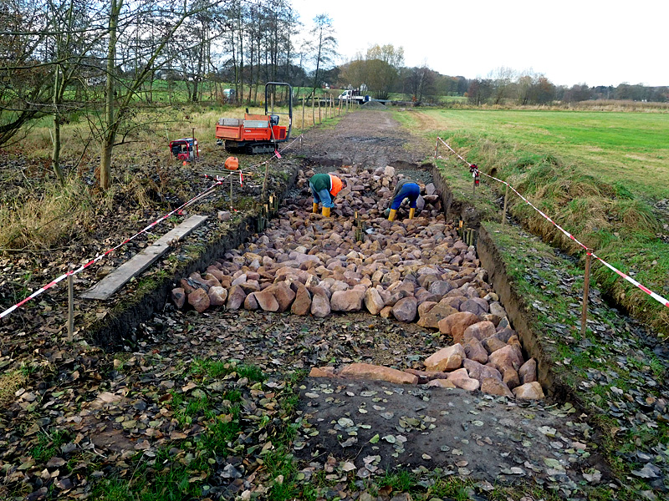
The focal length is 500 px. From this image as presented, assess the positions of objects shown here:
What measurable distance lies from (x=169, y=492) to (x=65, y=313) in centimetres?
292

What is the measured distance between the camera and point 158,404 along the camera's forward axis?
13.8 feet

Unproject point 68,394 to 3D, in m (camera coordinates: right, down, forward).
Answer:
(-2.23, 1.21, 4.18)

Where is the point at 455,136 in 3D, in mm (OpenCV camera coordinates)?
(5312, -5018, 21891)

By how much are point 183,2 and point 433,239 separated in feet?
21.8

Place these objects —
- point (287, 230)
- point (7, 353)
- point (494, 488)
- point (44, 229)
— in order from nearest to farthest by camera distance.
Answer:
1. point (494, 488)
2. point (7, 353)
3. point (44, 229)
4. point (287, 230)

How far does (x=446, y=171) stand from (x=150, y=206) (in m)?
9.02

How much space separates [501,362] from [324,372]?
1997 millimetres

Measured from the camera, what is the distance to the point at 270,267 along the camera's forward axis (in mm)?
8703

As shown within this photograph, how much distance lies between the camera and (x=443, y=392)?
4867 mm

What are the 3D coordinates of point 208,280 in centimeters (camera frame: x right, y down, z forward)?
(-190, 45, 750)

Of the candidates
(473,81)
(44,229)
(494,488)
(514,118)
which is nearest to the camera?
(494,488)

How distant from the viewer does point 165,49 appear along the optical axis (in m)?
8.83

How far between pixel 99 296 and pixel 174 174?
6647 millimetres

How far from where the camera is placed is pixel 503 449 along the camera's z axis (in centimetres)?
392

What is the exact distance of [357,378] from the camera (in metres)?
5.09

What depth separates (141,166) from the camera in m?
11.6

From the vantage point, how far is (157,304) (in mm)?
6328

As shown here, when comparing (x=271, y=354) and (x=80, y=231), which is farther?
(x=80, y=231)

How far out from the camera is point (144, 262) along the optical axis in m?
6.86

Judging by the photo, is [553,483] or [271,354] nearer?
[553,483]

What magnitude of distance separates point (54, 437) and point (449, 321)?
4.72 metres
